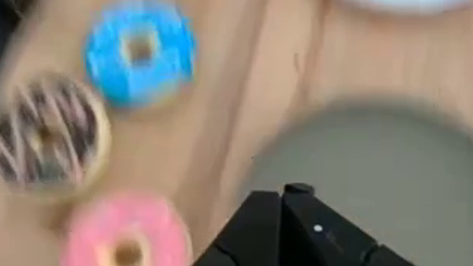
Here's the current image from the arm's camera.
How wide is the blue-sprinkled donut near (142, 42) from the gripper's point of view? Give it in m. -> 0.077 metres.
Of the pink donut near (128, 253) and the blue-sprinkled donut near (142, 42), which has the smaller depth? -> The pink donut.
